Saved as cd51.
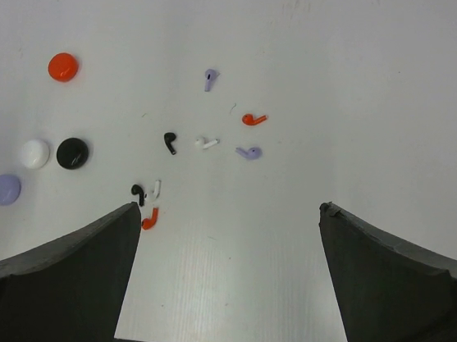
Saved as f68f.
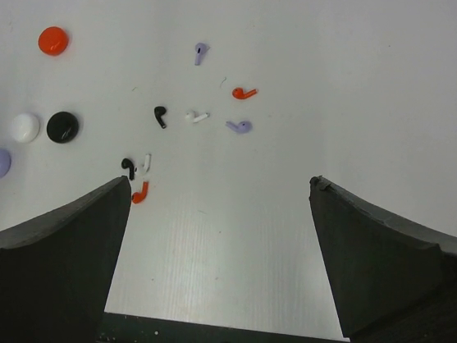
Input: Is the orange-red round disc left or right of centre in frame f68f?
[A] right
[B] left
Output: B
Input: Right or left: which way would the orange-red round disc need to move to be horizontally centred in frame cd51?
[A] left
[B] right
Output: B
